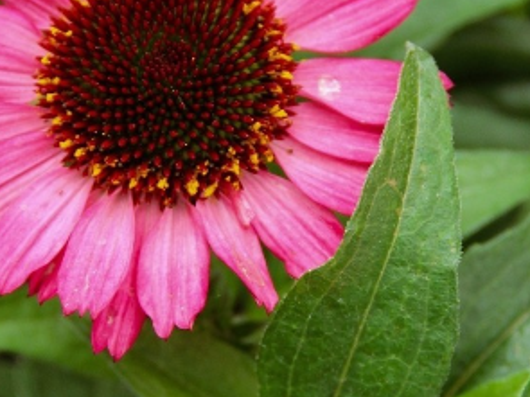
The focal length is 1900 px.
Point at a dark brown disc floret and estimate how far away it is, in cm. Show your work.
Pixel: (167, 79)
Edge pixels: (38, 81), (291, 78)
Size in pixels = sqrt((291 - 38)^2 + (81 - 78)^2) = 253 px
Actual size ≈ 4.0 cm
Depth = focal length * actual size / size in pixels = 1900 * 4.0 / 253 = 30.0 cm
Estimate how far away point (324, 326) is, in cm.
29.2
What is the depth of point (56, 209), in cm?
29.5
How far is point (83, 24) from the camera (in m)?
0.305
